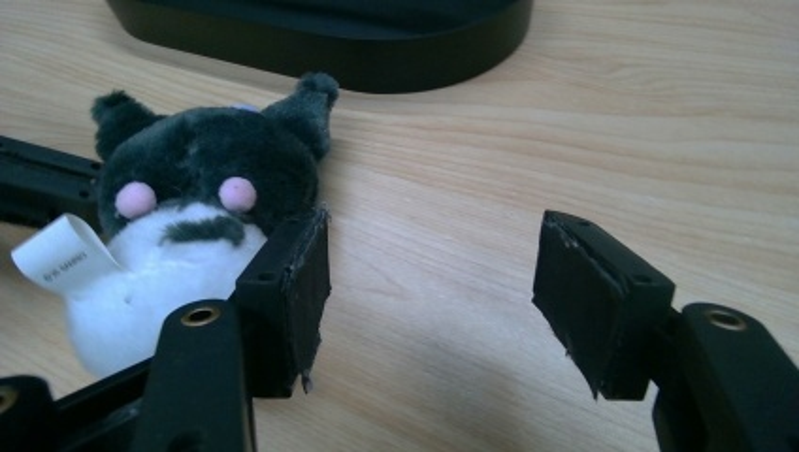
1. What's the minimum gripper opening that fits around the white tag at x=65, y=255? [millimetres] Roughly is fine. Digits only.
16
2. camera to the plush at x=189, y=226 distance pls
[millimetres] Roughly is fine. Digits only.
103
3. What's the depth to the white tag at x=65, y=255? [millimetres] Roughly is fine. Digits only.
87
